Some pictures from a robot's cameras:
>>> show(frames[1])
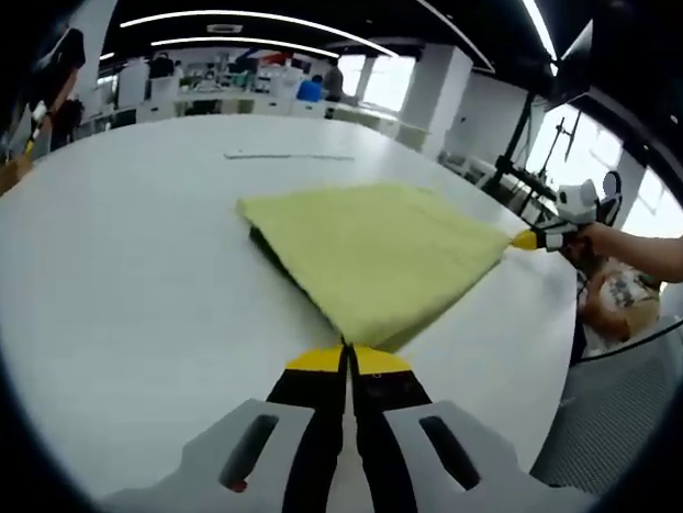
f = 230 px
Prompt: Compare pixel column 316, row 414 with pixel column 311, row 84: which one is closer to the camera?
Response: pixel column 316, row 414

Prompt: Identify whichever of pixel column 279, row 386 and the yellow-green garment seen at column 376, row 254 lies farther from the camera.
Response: yellow-green garment seen at column 376, row 254

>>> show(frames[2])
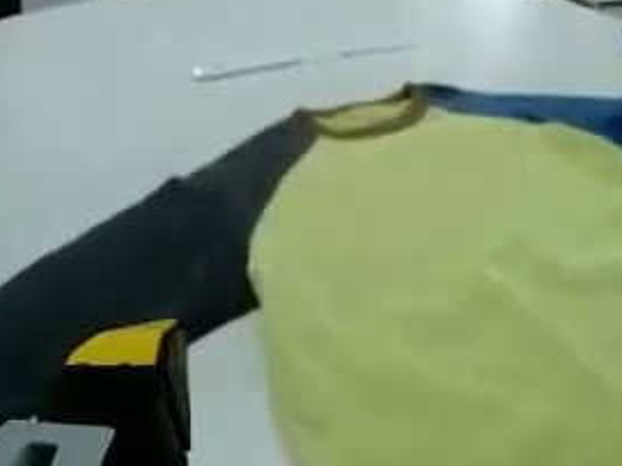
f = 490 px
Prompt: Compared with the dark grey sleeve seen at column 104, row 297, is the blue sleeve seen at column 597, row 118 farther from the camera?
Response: yes

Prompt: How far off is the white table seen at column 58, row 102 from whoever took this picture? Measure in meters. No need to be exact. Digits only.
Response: 0.53

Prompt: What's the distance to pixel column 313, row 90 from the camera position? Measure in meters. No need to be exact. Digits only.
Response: 0.51

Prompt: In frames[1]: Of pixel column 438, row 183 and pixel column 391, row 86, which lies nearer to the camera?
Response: pixel column 438, row 183

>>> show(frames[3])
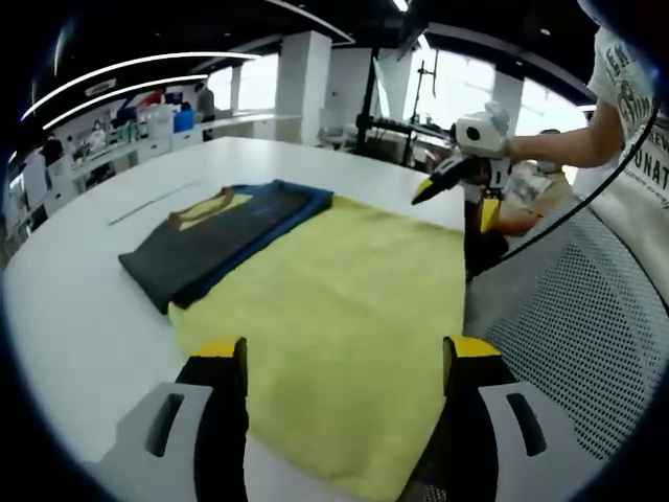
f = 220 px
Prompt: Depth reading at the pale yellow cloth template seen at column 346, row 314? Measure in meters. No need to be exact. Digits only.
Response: 0.20

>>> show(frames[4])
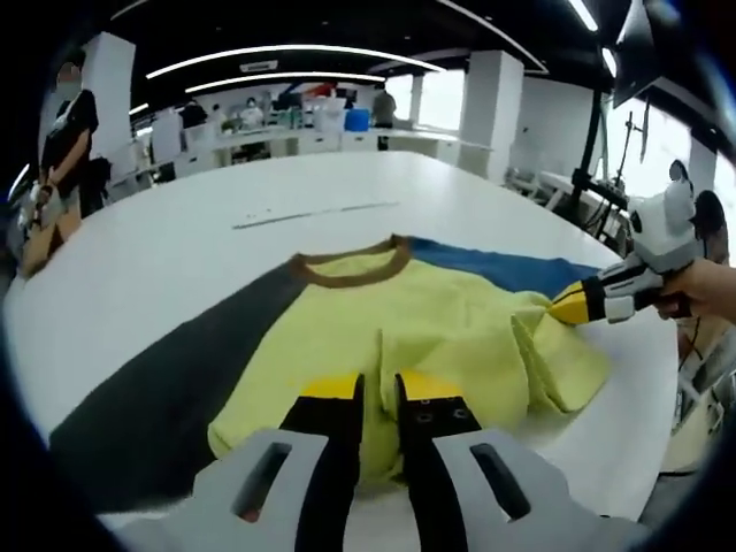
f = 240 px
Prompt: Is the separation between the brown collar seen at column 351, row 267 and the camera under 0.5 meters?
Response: yes

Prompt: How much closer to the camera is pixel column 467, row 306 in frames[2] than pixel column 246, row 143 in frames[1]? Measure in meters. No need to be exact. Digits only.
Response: 0.18

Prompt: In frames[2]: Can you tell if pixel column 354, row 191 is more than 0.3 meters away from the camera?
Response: yes

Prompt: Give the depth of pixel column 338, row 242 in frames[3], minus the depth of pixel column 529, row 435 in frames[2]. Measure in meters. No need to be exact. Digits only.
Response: 0.09

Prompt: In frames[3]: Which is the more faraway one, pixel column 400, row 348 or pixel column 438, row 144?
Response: pixel column 438, row 144

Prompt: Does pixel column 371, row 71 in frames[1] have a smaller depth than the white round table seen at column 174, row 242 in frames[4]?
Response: no

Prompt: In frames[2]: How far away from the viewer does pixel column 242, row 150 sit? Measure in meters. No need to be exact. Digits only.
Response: 0.41

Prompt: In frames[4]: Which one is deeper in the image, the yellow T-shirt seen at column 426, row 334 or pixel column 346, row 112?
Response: pixel column 346, row 112

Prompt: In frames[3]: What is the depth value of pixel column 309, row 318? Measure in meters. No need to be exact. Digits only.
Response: 0.19

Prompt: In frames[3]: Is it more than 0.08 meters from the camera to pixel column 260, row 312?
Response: yes

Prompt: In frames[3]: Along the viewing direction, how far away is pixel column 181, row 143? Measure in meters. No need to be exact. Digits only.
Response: 1.64

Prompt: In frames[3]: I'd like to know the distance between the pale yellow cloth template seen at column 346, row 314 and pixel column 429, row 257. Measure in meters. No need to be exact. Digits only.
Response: 0.15

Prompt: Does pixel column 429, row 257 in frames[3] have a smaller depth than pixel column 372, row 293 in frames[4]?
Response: no

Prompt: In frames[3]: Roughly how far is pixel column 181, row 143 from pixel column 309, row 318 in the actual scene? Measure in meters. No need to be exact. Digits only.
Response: 2.47

